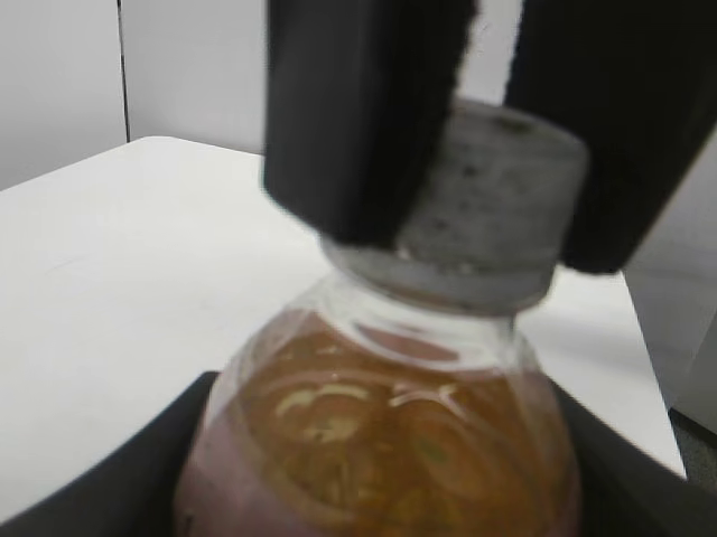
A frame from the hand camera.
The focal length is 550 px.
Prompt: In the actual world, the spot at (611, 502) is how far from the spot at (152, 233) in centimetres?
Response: Approximately 47.5 cm.

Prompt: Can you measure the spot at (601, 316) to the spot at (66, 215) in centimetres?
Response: Approximately 46.9 cm.

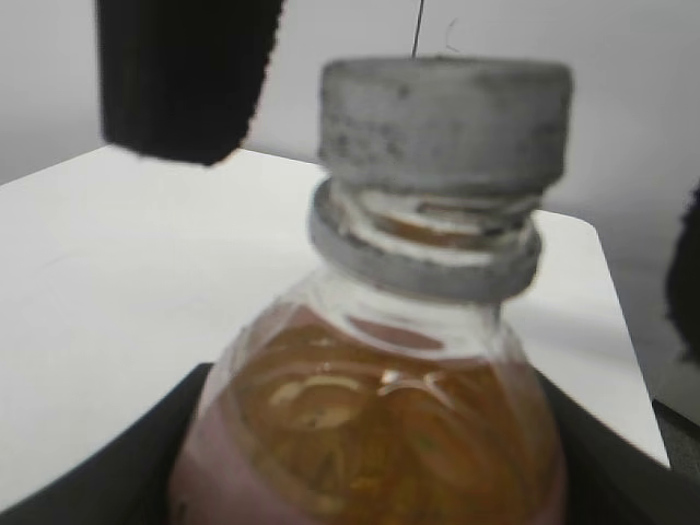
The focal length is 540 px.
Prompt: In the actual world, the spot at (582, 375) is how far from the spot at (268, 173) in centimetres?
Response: Approximately 41.8 cm.

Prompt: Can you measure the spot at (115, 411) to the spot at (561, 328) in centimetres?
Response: Approximately 30.9 cm.

